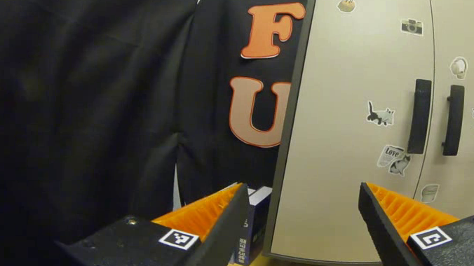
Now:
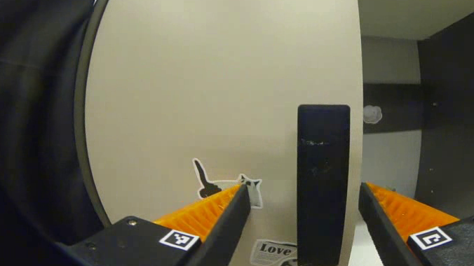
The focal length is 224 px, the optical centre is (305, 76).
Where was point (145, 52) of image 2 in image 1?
[344, 54]
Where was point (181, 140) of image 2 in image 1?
[362, 93]
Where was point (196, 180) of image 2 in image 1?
[365, 112]
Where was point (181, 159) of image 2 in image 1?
[360, 102]
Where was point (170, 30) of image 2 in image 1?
[357, 46]
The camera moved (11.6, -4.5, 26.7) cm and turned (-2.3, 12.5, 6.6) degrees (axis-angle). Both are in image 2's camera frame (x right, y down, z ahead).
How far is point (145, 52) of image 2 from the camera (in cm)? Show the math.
Match in image 1: (344, 54)
Lens distortion: too large to triangulate
Estimated depth ≈ 15.9 cm
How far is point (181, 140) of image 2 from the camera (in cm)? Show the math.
Match in image 1: (362, 93)
Lens distortion: too large to triangulate
Estimated depth ≈ 15.1 cm
